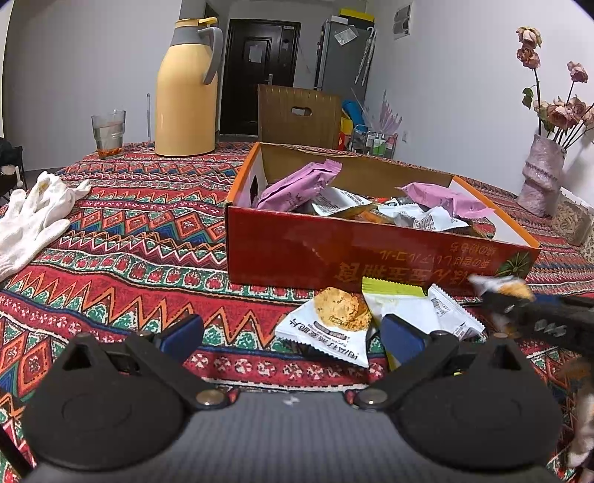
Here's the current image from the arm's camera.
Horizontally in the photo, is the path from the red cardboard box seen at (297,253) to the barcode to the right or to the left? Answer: right
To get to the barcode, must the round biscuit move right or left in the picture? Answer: right
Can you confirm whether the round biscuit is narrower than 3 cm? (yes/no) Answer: No
